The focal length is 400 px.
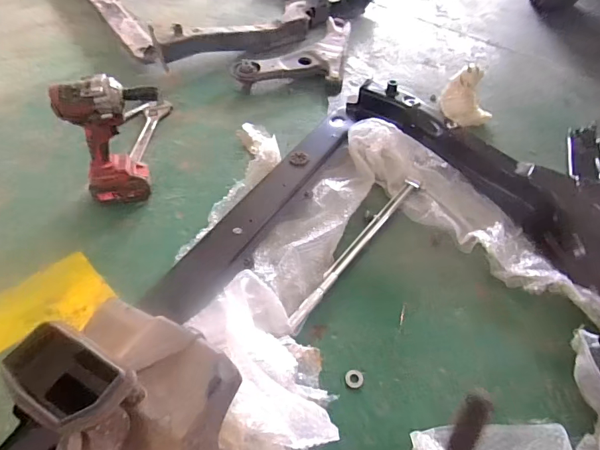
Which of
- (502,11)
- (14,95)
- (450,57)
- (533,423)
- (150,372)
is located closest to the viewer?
(150,372)

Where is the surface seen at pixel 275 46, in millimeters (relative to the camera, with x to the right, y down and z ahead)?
(-80, -586, 1309)

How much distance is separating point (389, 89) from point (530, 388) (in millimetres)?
717

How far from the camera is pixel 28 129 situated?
1.043m

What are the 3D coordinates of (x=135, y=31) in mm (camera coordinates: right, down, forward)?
(-536, -633, 1334)

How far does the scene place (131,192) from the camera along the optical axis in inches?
34.50

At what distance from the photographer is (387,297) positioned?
74.1 centimetres

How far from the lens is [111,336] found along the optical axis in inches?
16.67

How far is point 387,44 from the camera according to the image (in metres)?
1.397

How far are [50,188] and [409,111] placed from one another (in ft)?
2.800

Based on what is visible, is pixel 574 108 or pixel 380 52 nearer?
pixel 574 108

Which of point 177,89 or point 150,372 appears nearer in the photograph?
point 150,372

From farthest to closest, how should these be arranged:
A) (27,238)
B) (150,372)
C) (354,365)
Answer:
(27,238) > (354,365) > (150,372)

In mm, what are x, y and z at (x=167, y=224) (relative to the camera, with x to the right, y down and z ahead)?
(-280, -2, 862)

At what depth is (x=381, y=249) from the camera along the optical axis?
806 mm

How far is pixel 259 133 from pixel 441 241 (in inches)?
20.79

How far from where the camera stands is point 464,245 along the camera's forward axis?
0.797 metres

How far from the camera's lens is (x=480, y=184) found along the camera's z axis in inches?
37.48

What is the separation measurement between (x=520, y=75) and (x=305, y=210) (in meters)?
0.919

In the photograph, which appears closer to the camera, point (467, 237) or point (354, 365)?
point (354, 365)

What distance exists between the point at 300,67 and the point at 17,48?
2.969ft

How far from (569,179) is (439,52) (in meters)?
0.746

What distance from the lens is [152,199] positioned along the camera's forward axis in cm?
90.6
